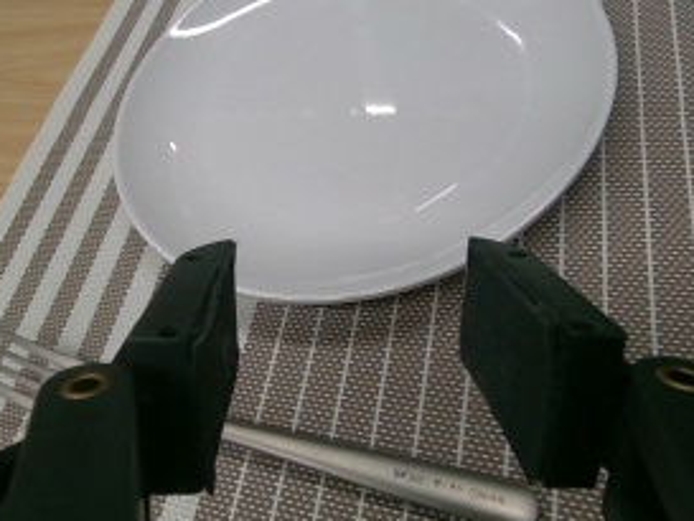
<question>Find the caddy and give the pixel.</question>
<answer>I don't see the caddy anywhere in the frame.</answer>
